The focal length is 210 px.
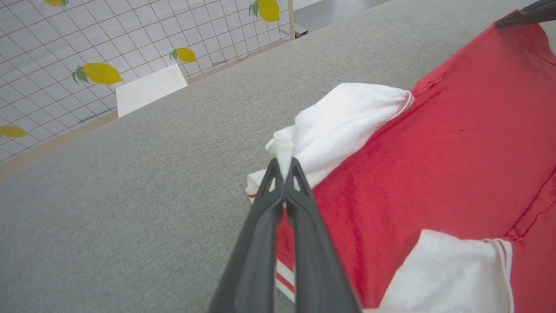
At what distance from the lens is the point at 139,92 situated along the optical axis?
2.206 ft

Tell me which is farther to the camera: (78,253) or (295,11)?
(295,11)

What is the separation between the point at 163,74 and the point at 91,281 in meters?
0.699

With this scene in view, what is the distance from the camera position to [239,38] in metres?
0.788

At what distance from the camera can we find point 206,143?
0.779ft

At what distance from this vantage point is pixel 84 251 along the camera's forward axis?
18.8cm

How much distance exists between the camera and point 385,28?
334 mm

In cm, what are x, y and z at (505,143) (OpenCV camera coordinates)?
(22.4, -0.6, 19.5)

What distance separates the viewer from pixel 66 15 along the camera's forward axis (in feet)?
1.669

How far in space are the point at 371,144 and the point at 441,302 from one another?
131 millimetres

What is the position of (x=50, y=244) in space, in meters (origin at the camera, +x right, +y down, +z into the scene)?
(-0.224, 0.095, 0.196)

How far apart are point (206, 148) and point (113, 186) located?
107 mm

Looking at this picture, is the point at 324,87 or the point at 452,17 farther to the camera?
the point at 452,17

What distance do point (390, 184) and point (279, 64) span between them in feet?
0.731

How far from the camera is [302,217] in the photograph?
0.233 feet

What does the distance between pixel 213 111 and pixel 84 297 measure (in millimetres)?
216

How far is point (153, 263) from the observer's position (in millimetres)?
174

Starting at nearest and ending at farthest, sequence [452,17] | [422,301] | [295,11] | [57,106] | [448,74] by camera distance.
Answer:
1. [422,301]
2. [448,74]
3. [452,17]
4. [57,106]
5. [295,11]

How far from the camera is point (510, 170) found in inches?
7.13

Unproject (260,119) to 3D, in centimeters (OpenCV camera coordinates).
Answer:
(-1.9, -3.5, 24.6)

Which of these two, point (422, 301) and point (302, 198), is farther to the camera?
point (422, 301)

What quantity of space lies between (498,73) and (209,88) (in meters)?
0.375

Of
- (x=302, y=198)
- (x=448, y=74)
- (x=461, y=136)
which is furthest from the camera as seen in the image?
(x=448, y=74)
